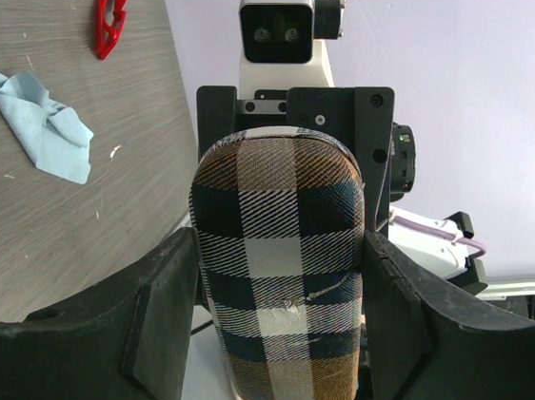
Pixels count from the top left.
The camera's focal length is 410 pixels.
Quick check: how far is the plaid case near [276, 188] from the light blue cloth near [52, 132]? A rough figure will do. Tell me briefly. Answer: Just about 14 inches.
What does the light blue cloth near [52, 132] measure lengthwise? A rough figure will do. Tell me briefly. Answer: 5 inches, roughly.
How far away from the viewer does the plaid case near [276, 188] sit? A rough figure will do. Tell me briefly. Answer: About 5 inches.
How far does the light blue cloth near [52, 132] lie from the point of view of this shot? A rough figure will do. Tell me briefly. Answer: Looks like 16 inches.
